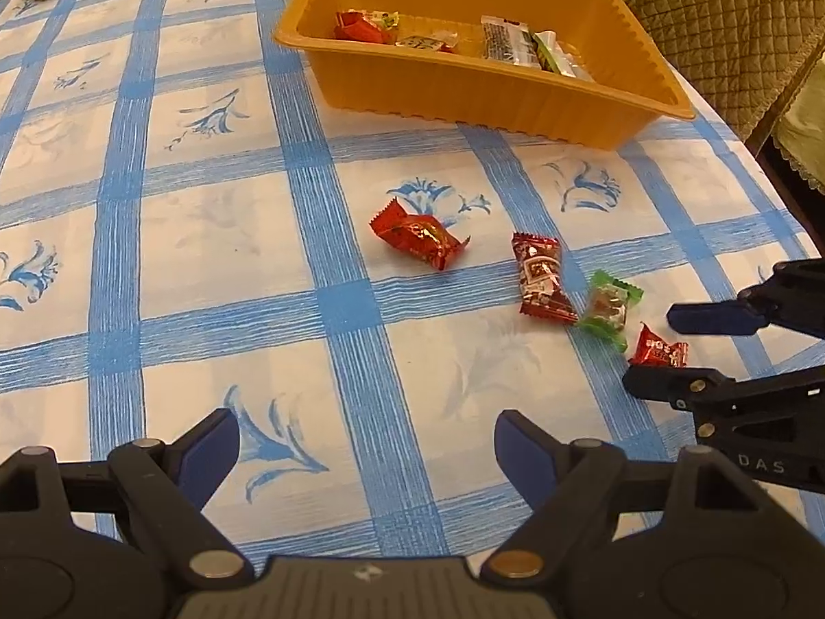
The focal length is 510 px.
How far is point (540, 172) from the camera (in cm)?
31.5
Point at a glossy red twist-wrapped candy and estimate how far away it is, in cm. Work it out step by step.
Location: (416, 235)
Endpoints: (378, 214), (457, 254)
Size in the image = sqrt((457 - 378)**2 + (254 - 214)**2) = 89 px
Physical size ~ 4.6 cm
Distance from the camera = focal length * physical size / size in the image = 510 * 4.6 / 89 = 26.4 cm
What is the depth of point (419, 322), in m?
0.25
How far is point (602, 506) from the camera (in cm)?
7.2
